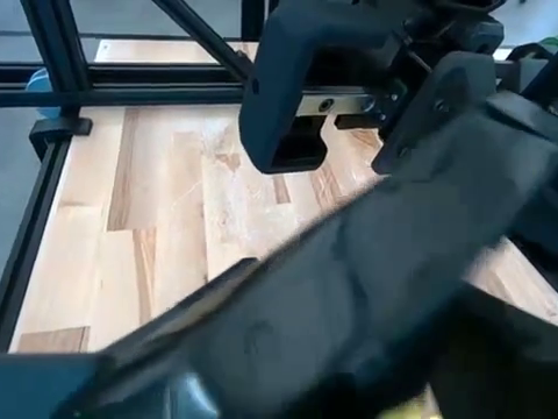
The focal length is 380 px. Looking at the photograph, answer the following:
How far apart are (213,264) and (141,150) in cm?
18.0

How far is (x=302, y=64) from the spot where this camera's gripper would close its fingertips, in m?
0.06

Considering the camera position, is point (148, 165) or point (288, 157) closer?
point (288, 157)

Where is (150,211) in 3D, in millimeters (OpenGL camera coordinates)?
(-124, -2, -373)

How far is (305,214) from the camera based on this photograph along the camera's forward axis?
386 mm

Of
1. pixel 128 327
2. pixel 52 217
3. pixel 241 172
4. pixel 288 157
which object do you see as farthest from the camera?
pixel 241 172

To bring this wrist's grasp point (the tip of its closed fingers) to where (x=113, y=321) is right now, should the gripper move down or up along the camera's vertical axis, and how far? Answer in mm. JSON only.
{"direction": "down", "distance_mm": 67}

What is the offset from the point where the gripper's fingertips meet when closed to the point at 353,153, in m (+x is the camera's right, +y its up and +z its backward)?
(0.077, 0.089, -0.354)

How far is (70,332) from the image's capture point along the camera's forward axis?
0.28m

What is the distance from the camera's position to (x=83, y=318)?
293mm

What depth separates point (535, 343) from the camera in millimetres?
58

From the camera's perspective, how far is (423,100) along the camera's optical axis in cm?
13.7

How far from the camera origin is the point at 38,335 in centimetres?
28.2

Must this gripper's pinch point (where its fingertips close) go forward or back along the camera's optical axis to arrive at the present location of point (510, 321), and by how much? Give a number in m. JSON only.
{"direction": "back", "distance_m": 0.043}

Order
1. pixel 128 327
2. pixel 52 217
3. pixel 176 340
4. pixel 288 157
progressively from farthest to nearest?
1. pixel 52 217
2. pixel 128 327
3. pixel 288 157
4. pixel 176 340

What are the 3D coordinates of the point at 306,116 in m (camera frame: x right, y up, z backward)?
(0.010, 0.035, -0.142)

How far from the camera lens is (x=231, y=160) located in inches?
17.12

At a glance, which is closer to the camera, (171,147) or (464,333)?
(464,333)

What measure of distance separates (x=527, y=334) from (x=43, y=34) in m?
0.51

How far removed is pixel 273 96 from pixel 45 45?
1.379ft

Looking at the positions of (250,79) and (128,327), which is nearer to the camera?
(250,79)

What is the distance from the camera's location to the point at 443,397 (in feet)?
0.27

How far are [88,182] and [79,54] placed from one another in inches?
6.52

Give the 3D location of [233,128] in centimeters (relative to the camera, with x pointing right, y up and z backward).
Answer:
(-5.7, 10.1, -47.8)

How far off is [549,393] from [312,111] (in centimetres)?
10.6

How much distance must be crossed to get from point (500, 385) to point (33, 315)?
323 mm

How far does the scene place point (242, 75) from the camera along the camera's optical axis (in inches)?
19.29
